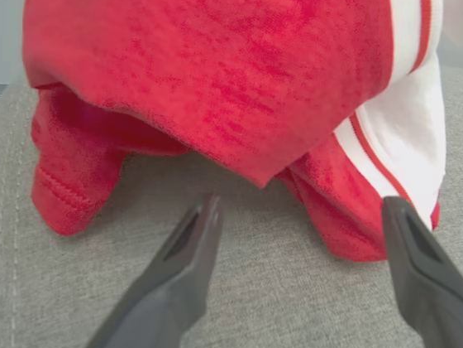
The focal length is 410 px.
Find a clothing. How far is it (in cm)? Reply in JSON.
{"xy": [230, 30], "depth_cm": 10.7}
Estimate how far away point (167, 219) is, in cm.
16.6
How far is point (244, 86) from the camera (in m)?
0.108
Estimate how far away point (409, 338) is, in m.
0.156
